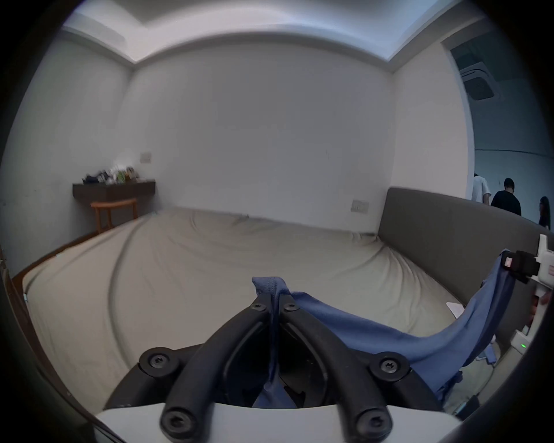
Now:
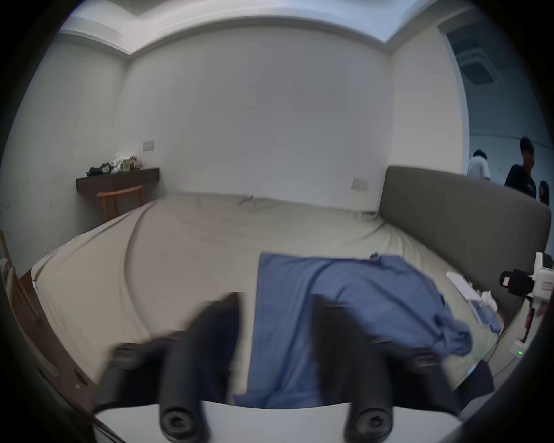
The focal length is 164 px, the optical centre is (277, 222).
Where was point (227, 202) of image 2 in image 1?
[221, 222]
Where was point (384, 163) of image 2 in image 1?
[385, 185]
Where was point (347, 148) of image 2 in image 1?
[347, 168]
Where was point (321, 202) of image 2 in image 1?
[319, 223]
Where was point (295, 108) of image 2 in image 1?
[295, 125]
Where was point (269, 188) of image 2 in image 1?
[266, 208]
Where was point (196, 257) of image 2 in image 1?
[183, 288]
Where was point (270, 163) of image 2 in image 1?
[268, 182]
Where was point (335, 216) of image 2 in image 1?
[333, 240]
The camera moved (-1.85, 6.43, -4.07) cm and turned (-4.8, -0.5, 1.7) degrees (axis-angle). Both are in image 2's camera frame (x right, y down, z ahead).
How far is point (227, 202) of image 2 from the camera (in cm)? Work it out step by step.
Match in image 1: (221, 222)
Lens distortion: small
With the camera's turn undone = (221, 222) rotated by (4.8, 0.5, -1.7) degrees = (222, 210)
Disparity in y = 210 − 202 = 8 px, too small to triangulate
Depth ≈ 119.3 cm
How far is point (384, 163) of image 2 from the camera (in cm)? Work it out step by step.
Match in image 1: (385, 185)
Lens distortion: too large to triangulate
Depth ≈ 130.2 cm
